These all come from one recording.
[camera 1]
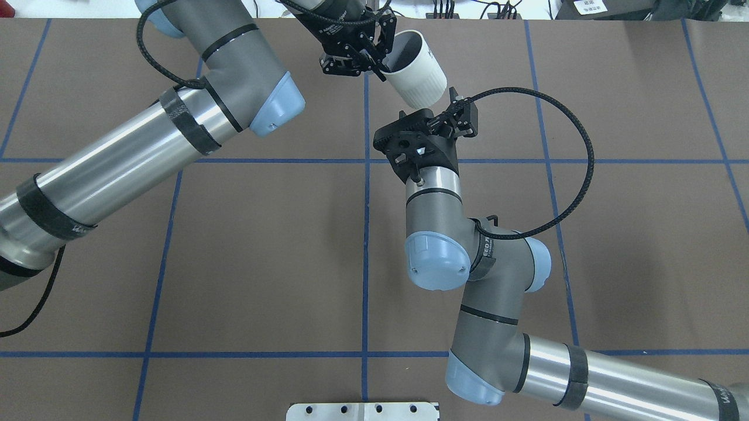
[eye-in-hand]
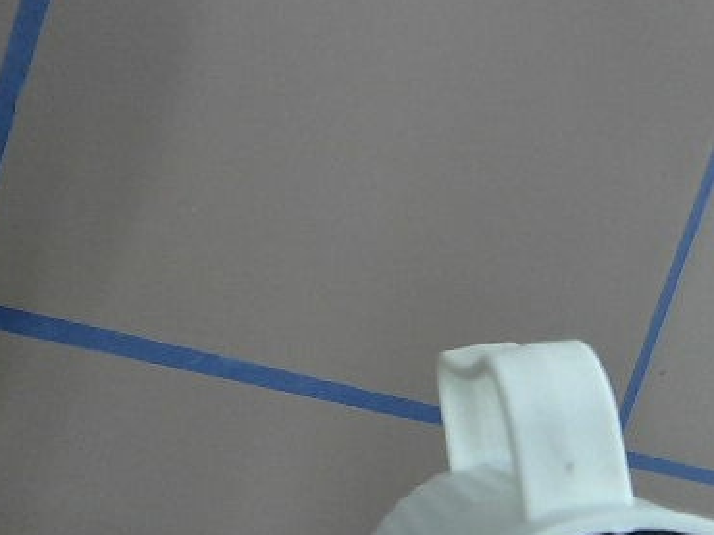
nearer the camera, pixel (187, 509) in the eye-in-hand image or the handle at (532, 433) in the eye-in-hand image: handle at (532, 433) in the eye-in-hand image
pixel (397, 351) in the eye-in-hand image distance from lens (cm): 45.2
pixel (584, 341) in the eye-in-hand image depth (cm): 52.1
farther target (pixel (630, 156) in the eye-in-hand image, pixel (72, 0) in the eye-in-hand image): pixel (630, 156) in the eye-in-hand image
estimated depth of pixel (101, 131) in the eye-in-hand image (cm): 35.2
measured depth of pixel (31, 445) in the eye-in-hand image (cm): 36.3
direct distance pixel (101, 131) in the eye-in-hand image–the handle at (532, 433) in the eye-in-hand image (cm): 23.5
